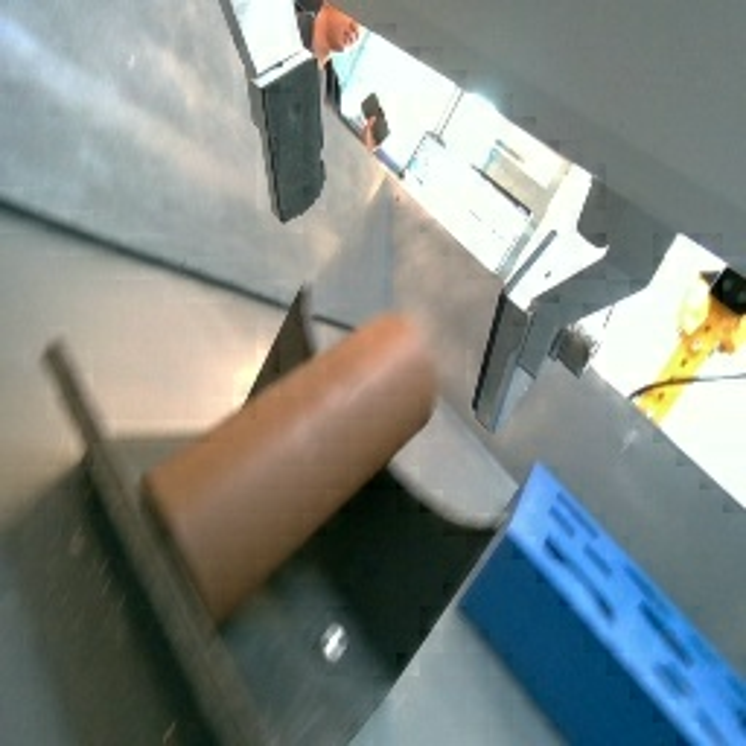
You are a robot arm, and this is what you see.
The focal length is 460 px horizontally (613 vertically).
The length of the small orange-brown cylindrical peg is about 3.9in.
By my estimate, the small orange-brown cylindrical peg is 5.1in from the camera.
